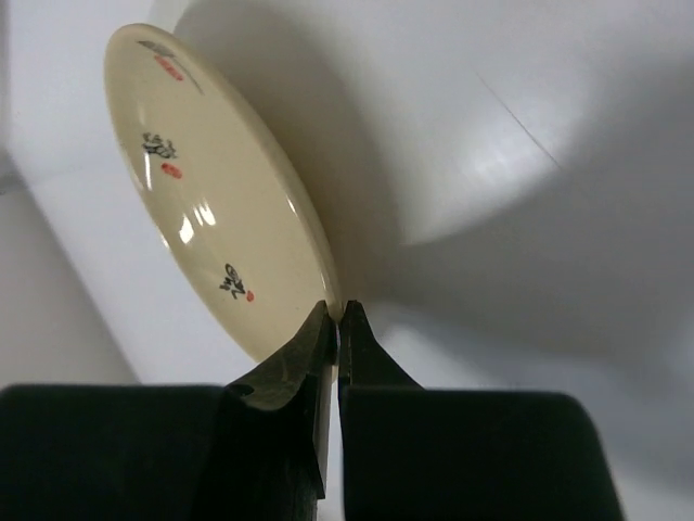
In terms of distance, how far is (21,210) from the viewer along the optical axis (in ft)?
1.90

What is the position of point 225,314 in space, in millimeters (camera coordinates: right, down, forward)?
(-69, 30, 224)

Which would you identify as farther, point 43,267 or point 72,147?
point 43,267

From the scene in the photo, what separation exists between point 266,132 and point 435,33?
55mm

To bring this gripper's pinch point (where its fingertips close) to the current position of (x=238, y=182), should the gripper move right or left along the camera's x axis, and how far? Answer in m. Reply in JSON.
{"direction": "left", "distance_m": 0.042}

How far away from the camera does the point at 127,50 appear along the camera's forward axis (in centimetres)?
15.5

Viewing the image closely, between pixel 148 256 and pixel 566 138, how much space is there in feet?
0.99

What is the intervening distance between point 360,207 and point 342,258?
2.5 centimetres

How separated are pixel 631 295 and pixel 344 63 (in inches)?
3.59

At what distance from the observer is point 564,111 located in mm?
84

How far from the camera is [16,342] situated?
1.823 feet

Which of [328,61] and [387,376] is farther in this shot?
[328,61]

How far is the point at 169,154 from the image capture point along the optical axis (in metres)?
0.19

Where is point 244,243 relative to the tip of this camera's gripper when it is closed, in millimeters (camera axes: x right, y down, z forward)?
(-45, -25, 42)

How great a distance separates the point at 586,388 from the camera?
10.7 cm

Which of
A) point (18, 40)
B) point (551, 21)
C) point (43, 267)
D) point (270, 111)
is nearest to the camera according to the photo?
point (551, 21)

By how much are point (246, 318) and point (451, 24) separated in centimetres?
16.5

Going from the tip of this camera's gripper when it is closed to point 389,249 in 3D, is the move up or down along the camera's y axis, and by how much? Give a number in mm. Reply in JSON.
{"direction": "up", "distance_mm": 22}

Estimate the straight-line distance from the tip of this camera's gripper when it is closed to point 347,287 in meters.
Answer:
0.01

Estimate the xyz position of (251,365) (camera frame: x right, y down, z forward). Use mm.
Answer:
(-65, 66, 262)

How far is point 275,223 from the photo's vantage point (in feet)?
0.54

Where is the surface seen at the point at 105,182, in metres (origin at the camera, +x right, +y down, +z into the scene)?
(-0.184, -0.055, 0.309)

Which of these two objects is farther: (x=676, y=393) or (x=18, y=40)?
(x=18, y=40)

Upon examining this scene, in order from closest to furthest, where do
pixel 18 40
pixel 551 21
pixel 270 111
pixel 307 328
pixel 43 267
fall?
pixel 551 21 → pixel 307 328 → pixel 270 111 → pixel 18 40 → pixel 43 267

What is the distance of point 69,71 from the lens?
0.26 metres

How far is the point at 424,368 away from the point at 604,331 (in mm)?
65

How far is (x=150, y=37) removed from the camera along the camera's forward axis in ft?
0.46
